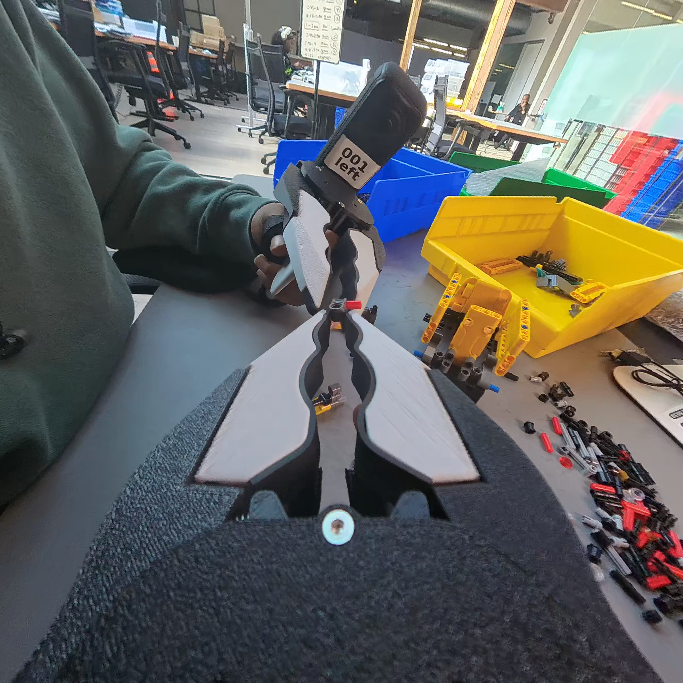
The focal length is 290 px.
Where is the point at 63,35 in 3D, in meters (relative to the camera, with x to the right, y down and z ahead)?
(-1.971, -2.173, 2.032)

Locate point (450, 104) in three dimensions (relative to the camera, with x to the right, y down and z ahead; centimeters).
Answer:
(160.4, -350.6, 423.1)

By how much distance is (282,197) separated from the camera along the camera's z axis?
7.36 inches

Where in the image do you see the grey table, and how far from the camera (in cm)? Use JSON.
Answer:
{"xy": [207, 343], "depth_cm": 25.9}

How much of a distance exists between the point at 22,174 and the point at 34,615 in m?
0.238

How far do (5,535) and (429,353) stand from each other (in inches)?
10.95

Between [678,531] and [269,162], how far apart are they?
3.558m

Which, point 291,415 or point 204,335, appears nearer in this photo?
point 291,415

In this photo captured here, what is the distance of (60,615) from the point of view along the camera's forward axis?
11.7 cm

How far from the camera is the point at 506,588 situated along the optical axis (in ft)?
0.146

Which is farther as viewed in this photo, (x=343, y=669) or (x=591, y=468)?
(x=591, y=468)

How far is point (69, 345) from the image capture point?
0.604ft

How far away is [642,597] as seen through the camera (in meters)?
0.162

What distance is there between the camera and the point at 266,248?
28.0cm

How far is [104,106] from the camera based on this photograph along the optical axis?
26.5cm

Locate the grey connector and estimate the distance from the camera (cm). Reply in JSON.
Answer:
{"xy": [337, 306], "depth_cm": 14.6}

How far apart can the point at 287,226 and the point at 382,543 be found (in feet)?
0.561

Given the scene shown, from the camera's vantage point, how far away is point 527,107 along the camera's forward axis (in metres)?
4.736

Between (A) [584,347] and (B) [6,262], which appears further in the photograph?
(A) [584,347]
